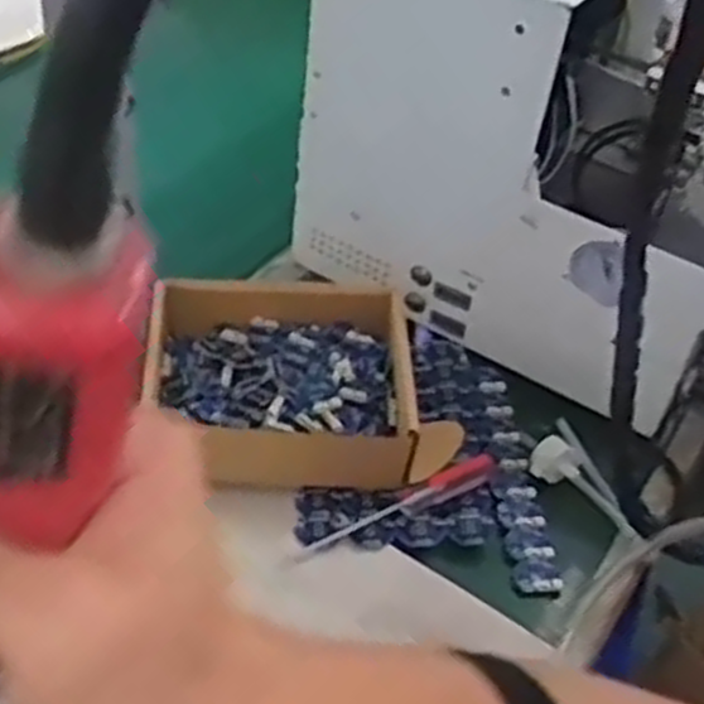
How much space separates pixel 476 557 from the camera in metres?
0.596

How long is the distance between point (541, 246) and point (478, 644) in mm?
240

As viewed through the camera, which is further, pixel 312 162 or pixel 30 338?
pixel 312 162

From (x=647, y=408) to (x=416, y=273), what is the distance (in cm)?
17.7

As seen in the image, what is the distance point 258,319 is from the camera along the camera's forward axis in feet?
2.234

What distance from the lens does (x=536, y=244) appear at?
24.52 inches

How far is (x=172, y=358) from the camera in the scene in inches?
25.79

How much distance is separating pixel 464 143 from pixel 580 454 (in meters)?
0.209

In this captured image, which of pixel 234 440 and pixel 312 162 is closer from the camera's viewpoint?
pixel 234 440

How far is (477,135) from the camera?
598 mm

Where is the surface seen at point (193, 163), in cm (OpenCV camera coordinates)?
(-17.9, -21.3, 112.4)

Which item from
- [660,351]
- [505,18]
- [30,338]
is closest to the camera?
[30,338]

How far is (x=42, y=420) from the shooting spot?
193 millimetres

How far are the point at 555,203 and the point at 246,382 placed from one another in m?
0.220

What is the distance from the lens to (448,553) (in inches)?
23.31

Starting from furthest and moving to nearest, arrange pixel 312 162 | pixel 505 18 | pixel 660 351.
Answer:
1. pixel 312 162
2. pixel 660 351
3. pixel 505 18

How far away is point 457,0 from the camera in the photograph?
547mm

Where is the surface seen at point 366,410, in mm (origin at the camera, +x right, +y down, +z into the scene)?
(9, 36, 626)

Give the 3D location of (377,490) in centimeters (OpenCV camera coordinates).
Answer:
(1.5, 8.3, 60.8)

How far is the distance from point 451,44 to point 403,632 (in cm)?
33.4

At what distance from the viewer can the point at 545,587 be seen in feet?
1.931

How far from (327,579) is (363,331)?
172mm

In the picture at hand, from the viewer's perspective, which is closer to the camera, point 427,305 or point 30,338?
point 30,338
